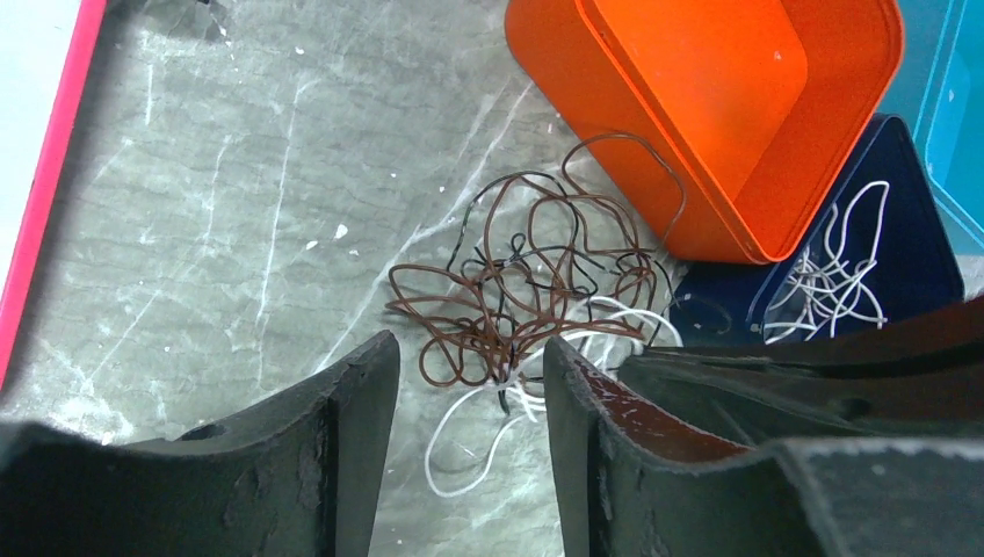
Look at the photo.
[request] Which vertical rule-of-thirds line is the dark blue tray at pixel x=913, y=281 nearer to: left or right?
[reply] right
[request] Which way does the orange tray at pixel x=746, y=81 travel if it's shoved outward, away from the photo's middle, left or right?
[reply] right
